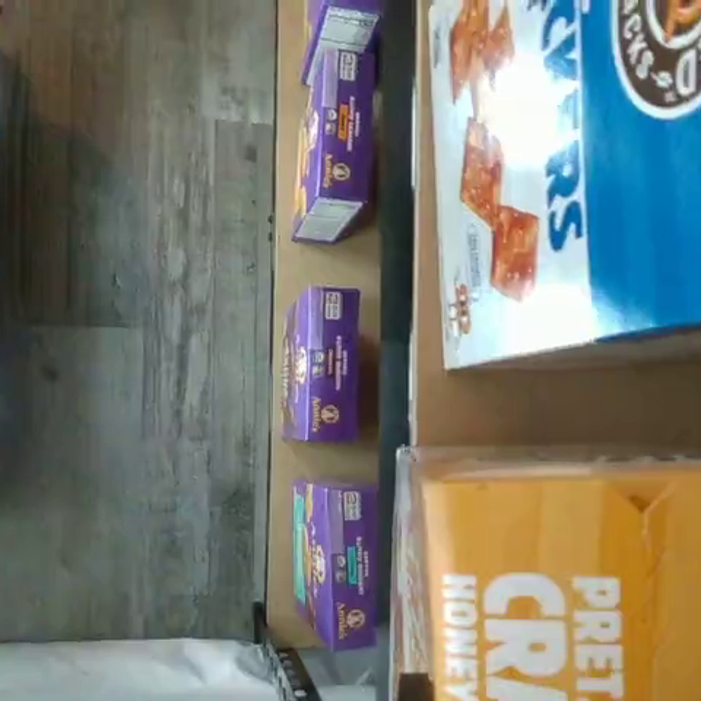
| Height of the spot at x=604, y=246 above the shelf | 6 inches |
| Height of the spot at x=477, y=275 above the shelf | 2 inches |
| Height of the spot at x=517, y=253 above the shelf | 3 inches |
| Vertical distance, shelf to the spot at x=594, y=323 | 5 inches |
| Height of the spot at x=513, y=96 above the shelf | 4 inches |
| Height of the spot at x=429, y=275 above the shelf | 0 inches |
